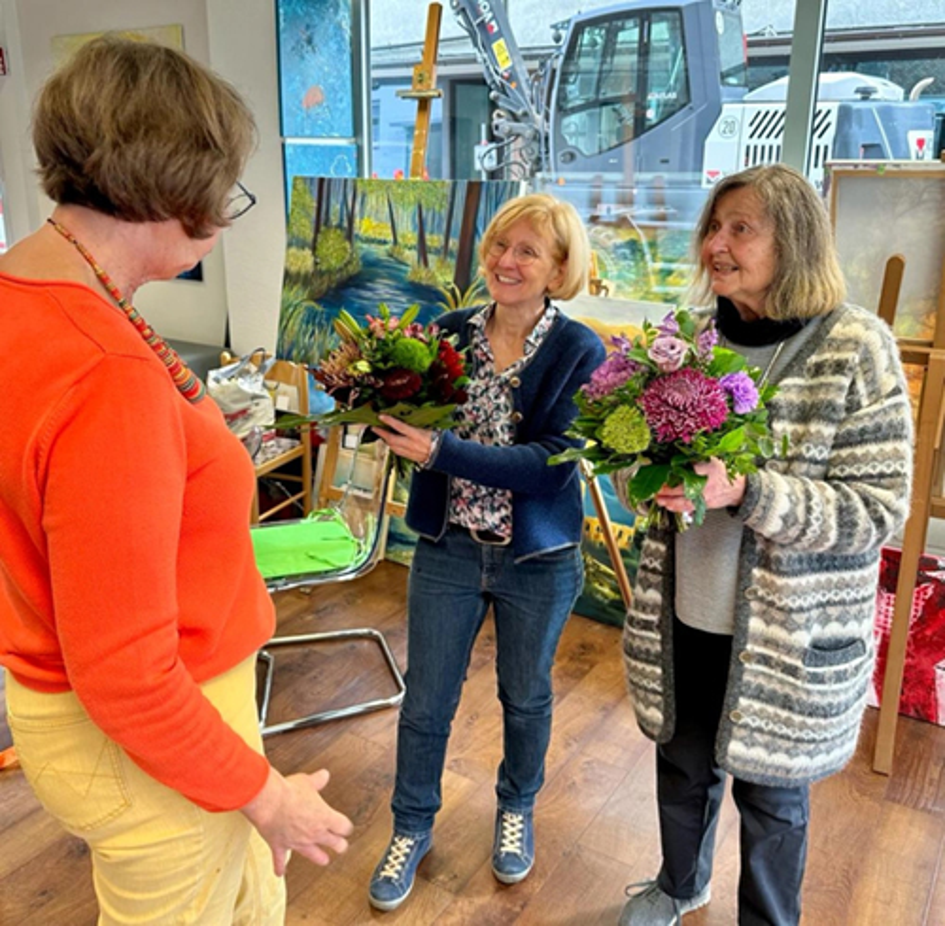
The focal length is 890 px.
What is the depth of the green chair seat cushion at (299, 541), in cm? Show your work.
Edges: (255, 558), (359, 540)
True span ≈ 33.1 cm
Apparent span = √((359 − 255)² + (558 − 540)²) = 106 px
Distance from the camera = focal length × true span ÷ apparent span = 890 × 33.1 ÷ 106 = 277.9 cm
